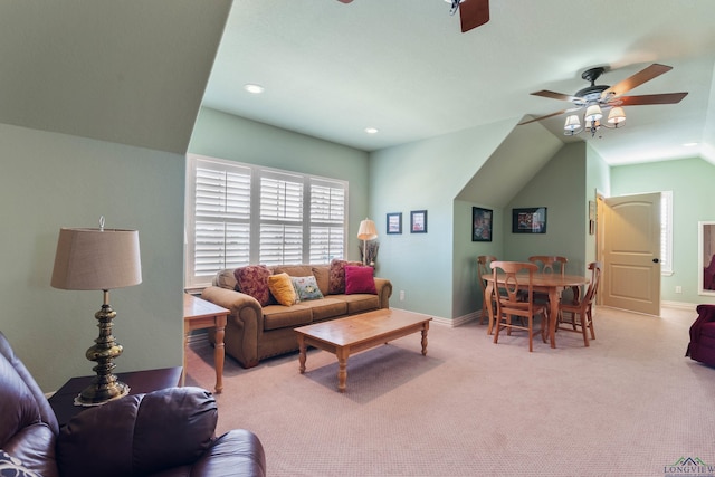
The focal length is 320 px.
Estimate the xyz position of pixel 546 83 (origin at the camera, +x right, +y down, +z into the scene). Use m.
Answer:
(1.74, -1.43, 2.97)

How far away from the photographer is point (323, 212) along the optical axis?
15.9 feet

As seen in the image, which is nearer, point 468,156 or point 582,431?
point 582,431

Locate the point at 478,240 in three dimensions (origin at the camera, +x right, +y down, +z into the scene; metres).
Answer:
(1.89, 0.03, 5.02)

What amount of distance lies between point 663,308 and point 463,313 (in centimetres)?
403

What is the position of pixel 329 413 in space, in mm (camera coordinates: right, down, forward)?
(-196, 1209, 2225)

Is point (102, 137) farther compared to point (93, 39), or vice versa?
point (102, 137)

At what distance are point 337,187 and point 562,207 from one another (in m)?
3.52

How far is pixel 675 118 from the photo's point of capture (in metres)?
3.85

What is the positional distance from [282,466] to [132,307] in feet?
4.06

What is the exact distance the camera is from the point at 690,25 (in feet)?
7.02

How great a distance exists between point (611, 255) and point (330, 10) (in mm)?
6256

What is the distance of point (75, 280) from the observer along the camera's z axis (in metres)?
1.33

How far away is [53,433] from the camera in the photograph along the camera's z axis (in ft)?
3.61

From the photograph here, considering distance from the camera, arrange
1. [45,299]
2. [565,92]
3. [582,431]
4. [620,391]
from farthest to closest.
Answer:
[565,92], [620,391], [582,431], [45,299]

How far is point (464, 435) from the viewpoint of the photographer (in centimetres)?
199

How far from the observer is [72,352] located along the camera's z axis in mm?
1742

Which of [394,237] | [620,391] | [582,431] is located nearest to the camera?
[582,431]

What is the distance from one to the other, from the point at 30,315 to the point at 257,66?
2294 mm

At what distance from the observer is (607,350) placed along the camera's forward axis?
3564 millimetres

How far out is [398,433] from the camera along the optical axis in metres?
2.00

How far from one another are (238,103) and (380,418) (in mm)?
3321
